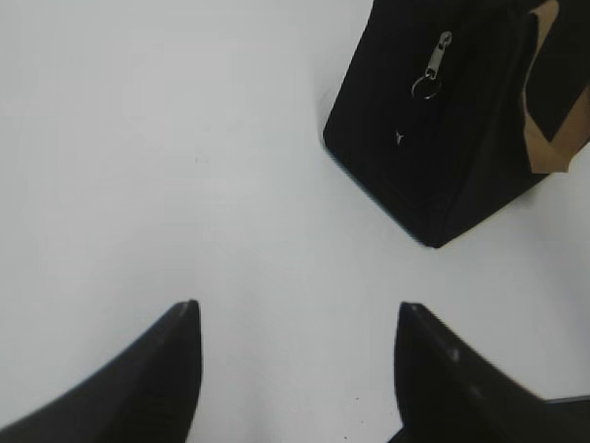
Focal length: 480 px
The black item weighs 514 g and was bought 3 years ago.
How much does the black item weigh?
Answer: The black item weighs 514 g.
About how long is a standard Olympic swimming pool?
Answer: 50 metres
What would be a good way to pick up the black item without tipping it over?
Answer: Grip its upper edge gently
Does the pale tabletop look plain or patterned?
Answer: Plain, with tiny dark specks
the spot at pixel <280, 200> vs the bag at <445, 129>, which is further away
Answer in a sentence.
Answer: Of the spot at pixel <280, 200> and the bag at <445, 129>, the one farther from the camera is the spot at pixel <280, 200>.
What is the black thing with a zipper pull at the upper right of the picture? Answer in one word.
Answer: Bag
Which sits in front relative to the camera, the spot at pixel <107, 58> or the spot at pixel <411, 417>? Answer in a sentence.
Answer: Comparing the spot at pixel <107, 58> and the spot at pixel <411, 417>, the smaller distance from the camera belongs to the spot at pixel <411, 417>.
